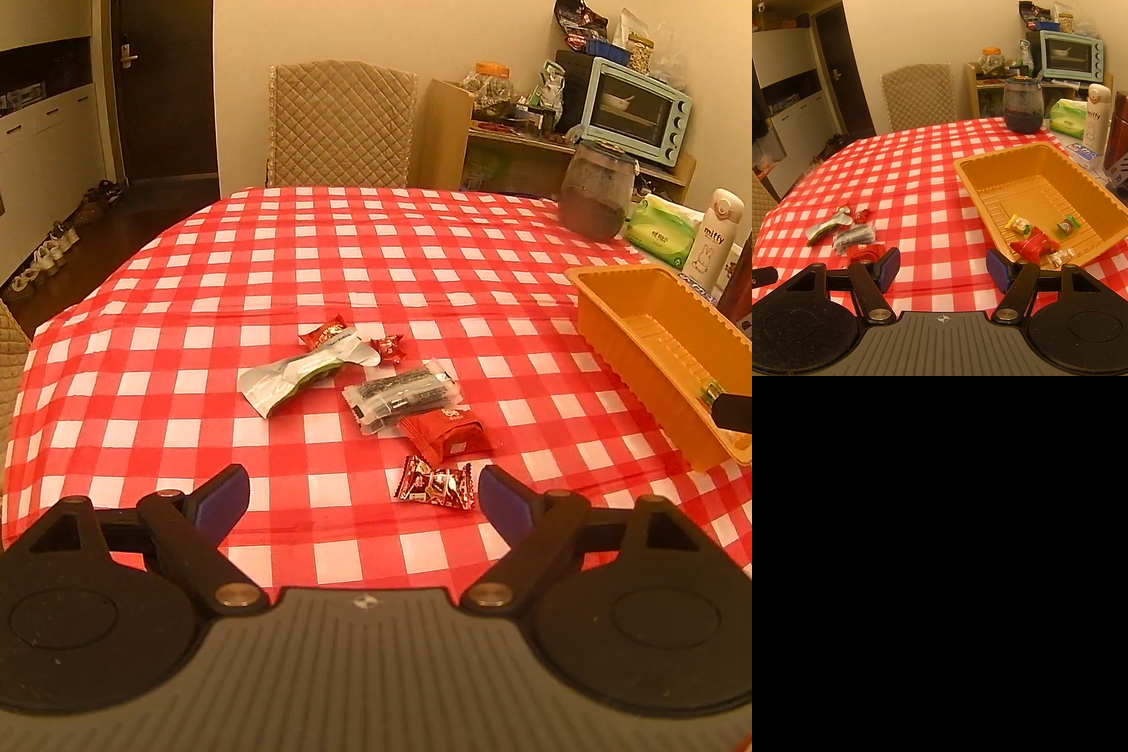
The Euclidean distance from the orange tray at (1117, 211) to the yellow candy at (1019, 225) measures 6.4 inches.
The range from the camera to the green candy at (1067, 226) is 11.5 inches.
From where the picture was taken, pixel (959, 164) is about 15.2 inches away.
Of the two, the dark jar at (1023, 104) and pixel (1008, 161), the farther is the dark jar at (1023, 104).
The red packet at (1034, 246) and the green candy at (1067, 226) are 3.3 inches apart.
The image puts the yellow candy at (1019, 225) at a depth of 12.5 inches.
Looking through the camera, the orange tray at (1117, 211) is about 9.5 inches away.
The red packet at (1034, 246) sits 10.2 inches from the camera.
